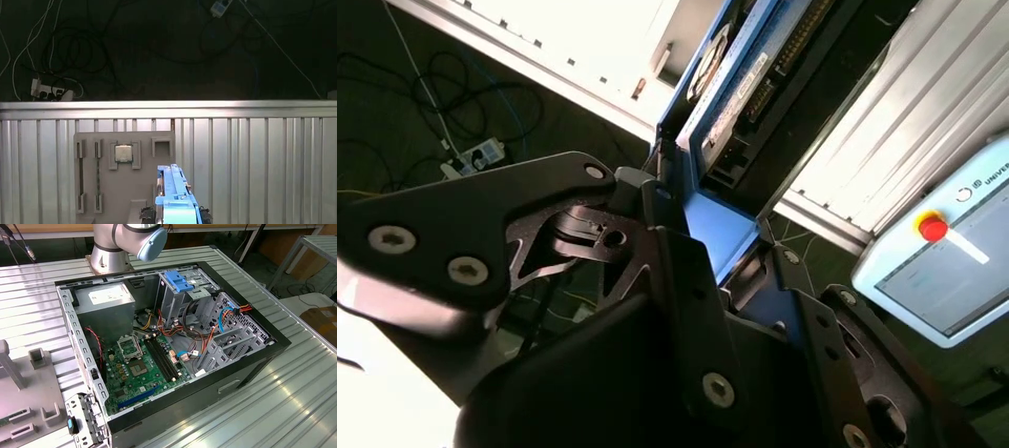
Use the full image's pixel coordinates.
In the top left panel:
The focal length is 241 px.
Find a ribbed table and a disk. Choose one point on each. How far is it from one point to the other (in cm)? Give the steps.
Ribbed table: at (267, 180), depth ≈ 50.9 cm
Disk: at (171, 189), depth ≈ 16.2 cm
Difference in the image plane ≈ 23.6 cm
Depth difference = 50.9 − 16.2 = 34.7 cm
Total distance = √(difference in the image plane² + depth difference²) = √(23.6² + 34.7²) = 42.0 cm
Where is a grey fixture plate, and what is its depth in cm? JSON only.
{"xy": [124, 174], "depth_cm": 48.9}
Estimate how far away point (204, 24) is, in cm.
132.1
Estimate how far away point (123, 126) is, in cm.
49.8
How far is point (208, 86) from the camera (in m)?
1.342
